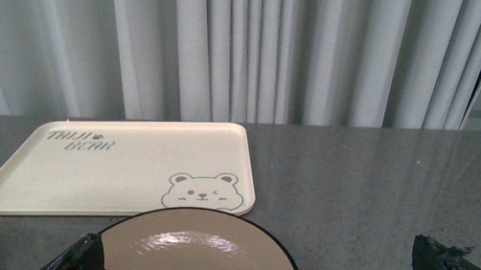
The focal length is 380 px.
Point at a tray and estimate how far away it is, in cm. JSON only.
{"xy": [77, 168], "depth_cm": 59.5}
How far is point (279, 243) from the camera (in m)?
0.382
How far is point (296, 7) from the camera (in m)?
0.631
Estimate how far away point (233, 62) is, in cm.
67.7
